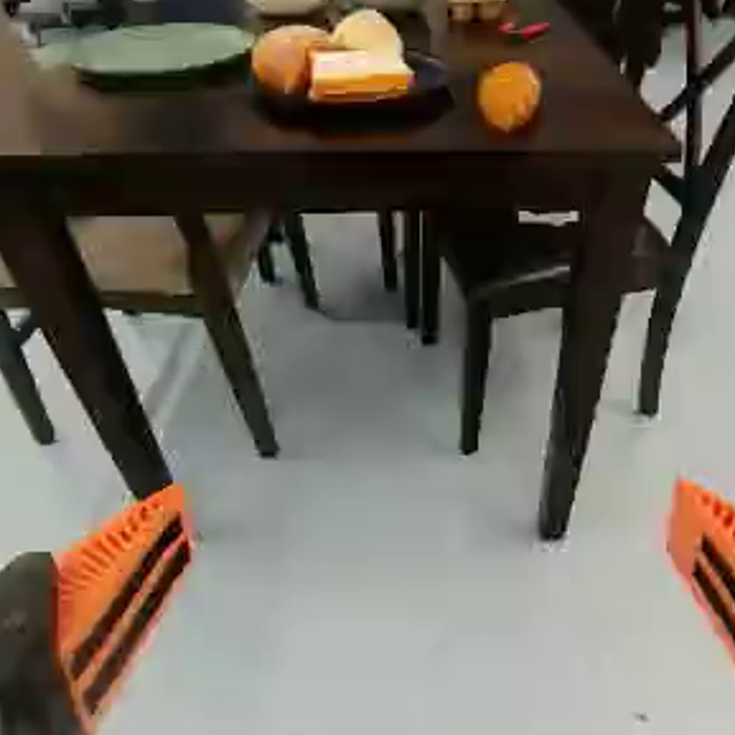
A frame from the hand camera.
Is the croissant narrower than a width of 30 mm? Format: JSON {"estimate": false}
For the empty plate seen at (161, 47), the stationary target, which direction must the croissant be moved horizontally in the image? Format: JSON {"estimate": "left"}
